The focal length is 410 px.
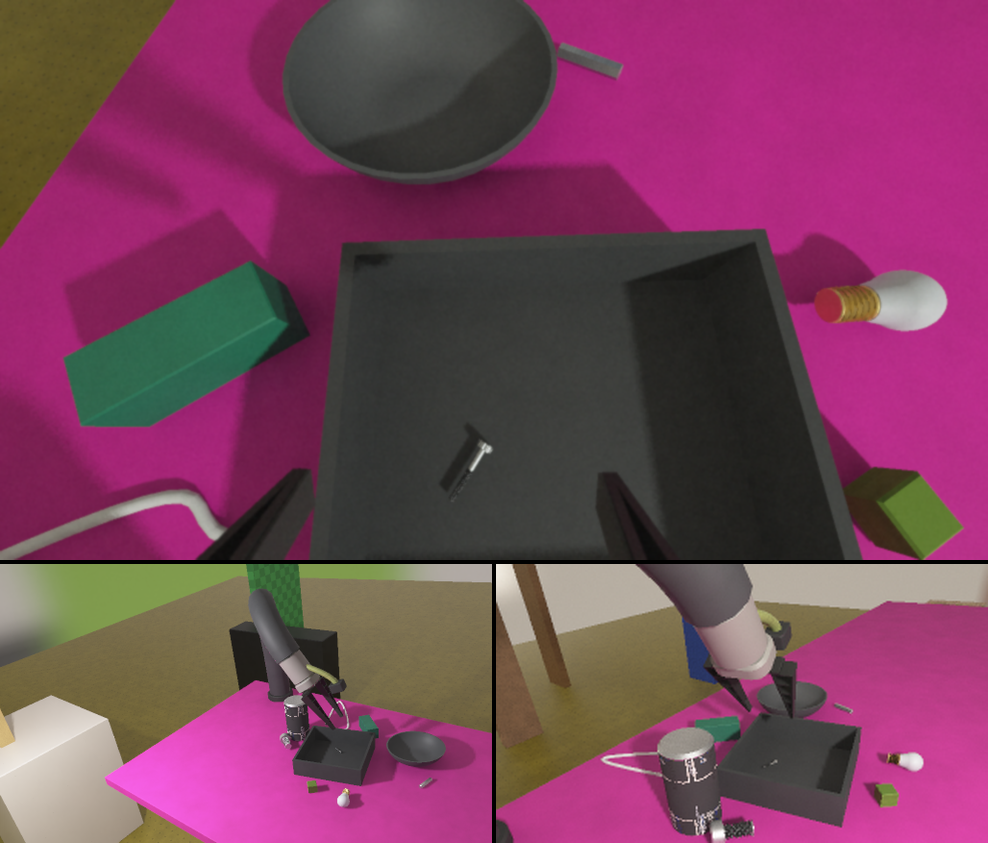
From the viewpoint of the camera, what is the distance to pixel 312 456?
7.13 inches

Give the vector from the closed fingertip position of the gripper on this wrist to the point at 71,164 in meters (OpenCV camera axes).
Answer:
(-0.236, -0.112, 0.146)

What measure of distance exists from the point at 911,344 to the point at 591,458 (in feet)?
0.547

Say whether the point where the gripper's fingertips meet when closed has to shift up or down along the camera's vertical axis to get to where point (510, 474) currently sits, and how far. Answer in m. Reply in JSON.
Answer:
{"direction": "down", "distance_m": 0.038}

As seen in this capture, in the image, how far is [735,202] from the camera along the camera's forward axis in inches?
8.83

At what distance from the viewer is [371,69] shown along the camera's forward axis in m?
0.246

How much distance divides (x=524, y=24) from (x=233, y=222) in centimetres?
19.3

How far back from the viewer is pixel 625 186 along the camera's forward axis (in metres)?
0.228

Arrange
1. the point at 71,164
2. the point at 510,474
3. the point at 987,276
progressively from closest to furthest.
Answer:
1. the point at 510,474
2. the point at 987,276
3. the point at 71,164

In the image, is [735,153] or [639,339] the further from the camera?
[735,153]

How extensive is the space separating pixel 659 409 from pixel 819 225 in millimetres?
137

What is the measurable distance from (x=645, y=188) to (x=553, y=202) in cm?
5.3

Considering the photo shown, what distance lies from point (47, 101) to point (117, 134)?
4.789 feet

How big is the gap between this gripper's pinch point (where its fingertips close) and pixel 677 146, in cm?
22.5

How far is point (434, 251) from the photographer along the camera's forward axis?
0.163 m

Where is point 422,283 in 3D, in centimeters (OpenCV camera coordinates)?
(-3.5, 0.1, 19.6)

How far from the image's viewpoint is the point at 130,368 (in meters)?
0.161

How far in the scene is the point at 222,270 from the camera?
212mm

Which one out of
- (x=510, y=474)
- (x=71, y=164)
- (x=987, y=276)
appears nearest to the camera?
(x=510, y=474)

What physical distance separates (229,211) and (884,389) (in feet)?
1.116

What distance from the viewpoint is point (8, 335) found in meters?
0.201

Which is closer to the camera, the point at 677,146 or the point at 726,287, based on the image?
the point at 726,287

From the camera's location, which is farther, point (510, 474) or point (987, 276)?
point (987, 276)

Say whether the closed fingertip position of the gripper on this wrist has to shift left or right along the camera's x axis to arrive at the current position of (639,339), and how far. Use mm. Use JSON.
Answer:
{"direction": "right", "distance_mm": 78}

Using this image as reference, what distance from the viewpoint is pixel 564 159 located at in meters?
0.235

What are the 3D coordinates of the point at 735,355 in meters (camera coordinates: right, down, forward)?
(0.107, 0.033, 0.180)

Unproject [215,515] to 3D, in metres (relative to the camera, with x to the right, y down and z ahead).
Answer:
(-0.118, 0.100, 0.173)
